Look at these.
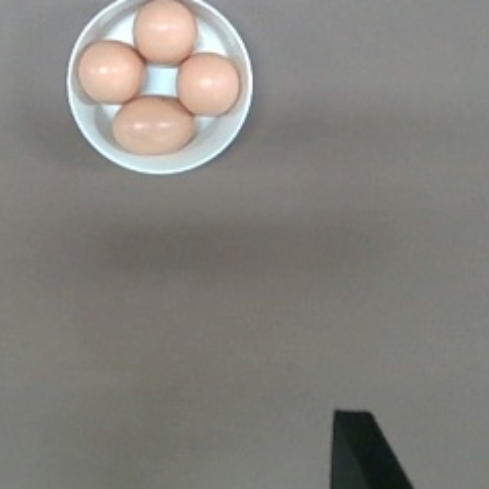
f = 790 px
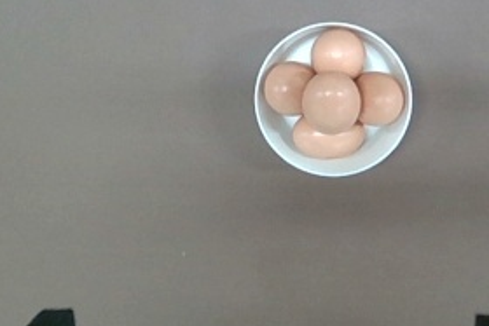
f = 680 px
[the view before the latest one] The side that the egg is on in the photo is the left.
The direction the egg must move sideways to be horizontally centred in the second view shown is left.
